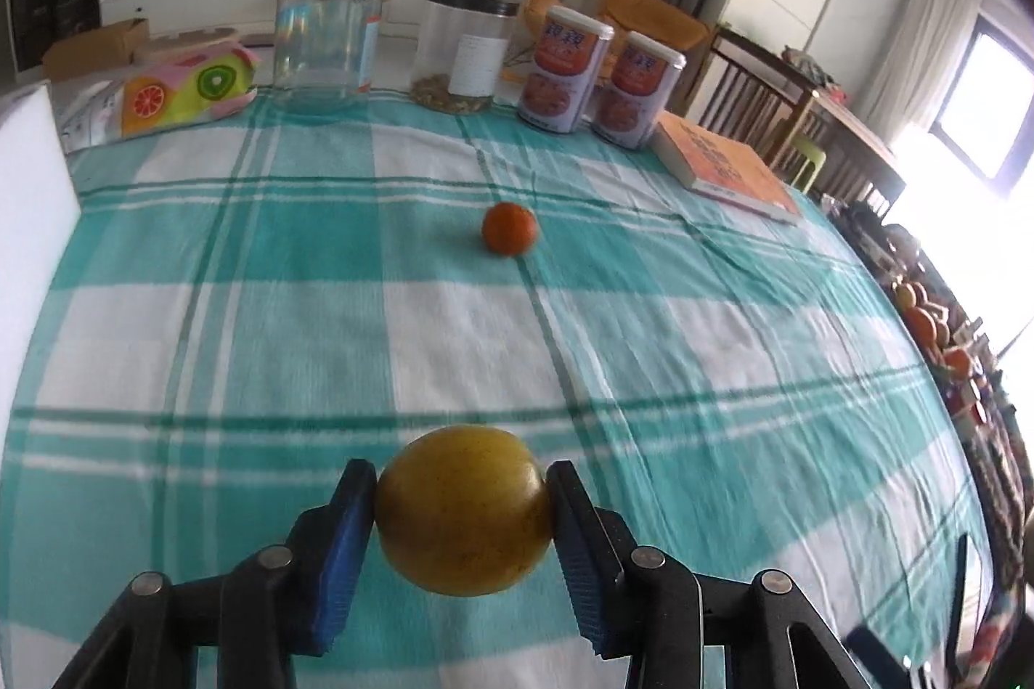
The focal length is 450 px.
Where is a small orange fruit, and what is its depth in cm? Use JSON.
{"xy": [511, 229], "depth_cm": 23.9}
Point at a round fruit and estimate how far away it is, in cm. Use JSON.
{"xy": [464, 511], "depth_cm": 9.6}
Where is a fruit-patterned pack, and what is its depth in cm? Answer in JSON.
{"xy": [188, 90], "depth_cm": 26.3}
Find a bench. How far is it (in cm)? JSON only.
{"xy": [290, 340], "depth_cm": 19.0}
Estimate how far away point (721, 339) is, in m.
0.256
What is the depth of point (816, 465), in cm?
21.3
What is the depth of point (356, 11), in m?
0.265
